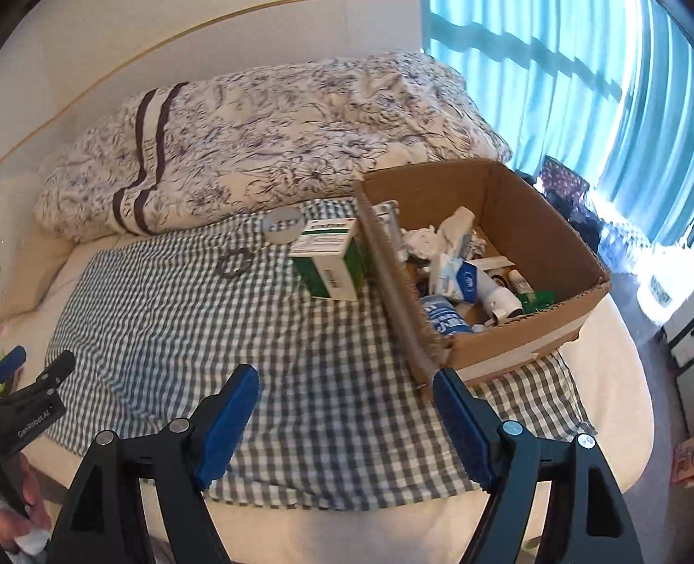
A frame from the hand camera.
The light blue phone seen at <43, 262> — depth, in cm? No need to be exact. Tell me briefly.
I'd need a view that shows the light blue phone, and this one doesn't.
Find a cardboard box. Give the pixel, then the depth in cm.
<572, 242>, 26 centimeters
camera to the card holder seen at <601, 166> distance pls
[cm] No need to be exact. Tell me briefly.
I don't see any card holder in this image.
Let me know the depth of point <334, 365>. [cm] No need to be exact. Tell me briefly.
Roughly 35 centimeters.
